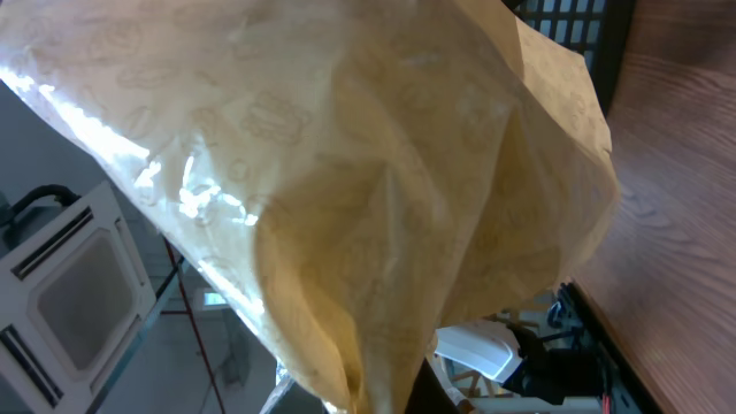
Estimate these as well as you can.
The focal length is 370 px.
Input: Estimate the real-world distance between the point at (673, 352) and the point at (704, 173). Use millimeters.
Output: 204
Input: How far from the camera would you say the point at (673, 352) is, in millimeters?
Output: 420
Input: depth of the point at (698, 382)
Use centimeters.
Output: 39.0
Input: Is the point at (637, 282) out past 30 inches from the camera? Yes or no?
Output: No
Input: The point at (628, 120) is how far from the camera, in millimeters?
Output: 494
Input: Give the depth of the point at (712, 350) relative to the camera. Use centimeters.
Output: 37.4
